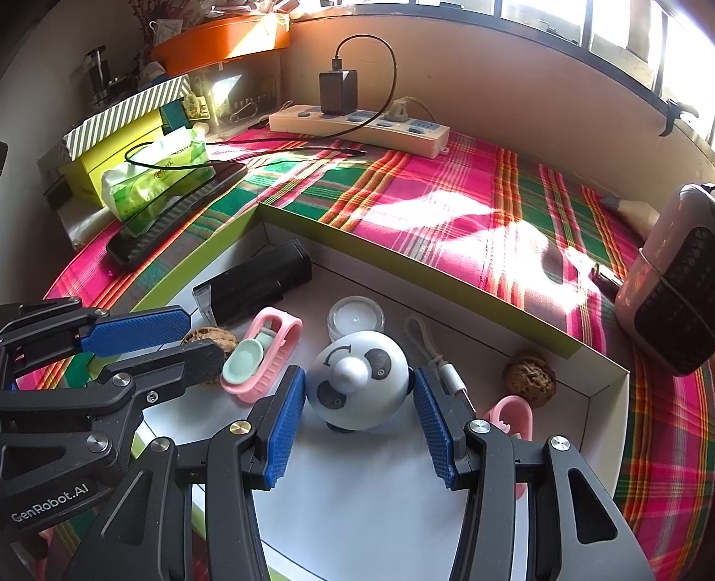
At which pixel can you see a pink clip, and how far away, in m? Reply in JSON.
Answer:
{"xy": [262, 356], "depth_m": 0.116}

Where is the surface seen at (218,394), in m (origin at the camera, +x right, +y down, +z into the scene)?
(-0.070, 0.052, 0.123)

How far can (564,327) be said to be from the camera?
150 mm

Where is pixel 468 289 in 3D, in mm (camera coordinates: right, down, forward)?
(52, -1, 125)

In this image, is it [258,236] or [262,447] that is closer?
[262,447]

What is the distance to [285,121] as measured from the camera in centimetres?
34.8

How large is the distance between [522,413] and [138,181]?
1.226 ft

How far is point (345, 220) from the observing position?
21.1 cm

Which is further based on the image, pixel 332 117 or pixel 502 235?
pixel 332 117

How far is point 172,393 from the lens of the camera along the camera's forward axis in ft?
0.267

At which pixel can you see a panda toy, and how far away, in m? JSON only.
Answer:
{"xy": [359, 379], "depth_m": 0.104}

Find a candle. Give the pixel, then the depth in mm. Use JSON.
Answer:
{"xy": [357, 315], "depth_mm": 132}

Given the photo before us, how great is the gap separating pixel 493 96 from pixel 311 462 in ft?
1.603

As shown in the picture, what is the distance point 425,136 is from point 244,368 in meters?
0.298

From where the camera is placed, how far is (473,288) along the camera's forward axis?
0.123 metres

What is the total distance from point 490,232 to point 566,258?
0.074 meters

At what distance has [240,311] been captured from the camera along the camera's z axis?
13.9 cm

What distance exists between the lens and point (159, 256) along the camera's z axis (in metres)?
0.193

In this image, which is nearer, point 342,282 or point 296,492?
point 296,492

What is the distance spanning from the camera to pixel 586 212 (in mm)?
255
